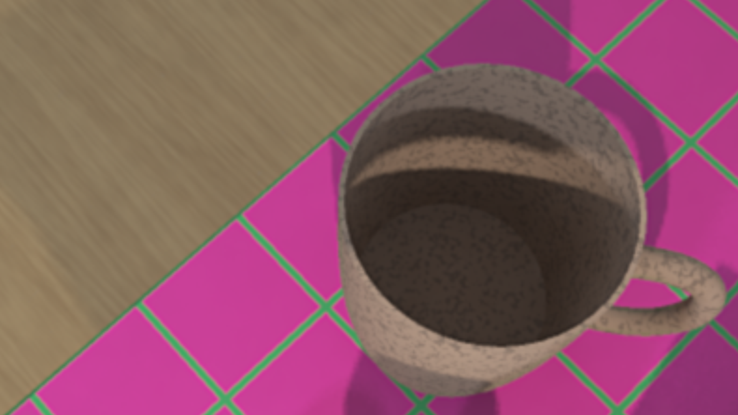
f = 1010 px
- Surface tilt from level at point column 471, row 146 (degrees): 87
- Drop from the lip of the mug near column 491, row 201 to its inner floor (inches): 4.1
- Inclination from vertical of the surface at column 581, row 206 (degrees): 2
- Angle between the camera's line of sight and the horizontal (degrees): 70
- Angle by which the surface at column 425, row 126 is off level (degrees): 89
